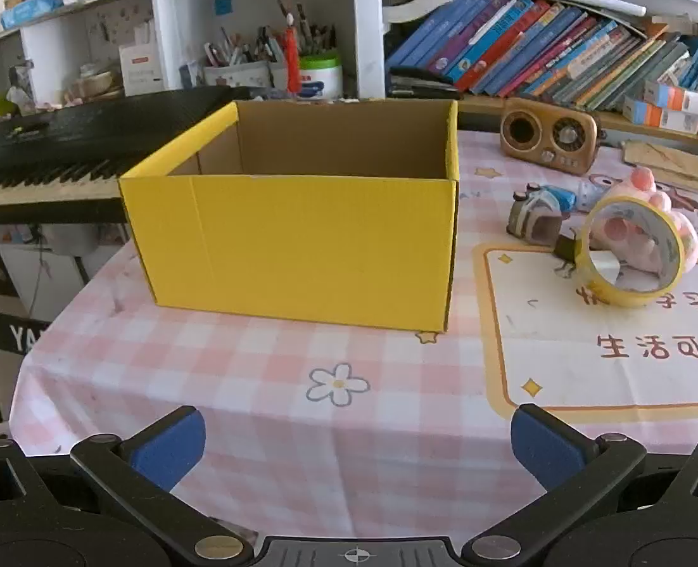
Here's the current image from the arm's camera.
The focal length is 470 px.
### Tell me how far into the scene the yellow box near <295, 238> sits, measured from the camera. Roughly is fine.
approximately 12 inches

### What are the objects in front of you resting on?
They are on a table covered with a pink and white checked cloth.

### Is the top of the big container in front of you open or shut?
Its top is open.

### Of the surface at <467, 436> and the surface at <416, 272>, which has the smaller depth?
the surface at <467, 436>

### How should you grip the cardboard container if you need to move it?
Gently, by a side wall, without crushing it.

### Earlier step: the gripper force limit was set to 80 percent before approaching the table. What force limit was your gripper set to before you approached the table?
It was set to 80 percent.

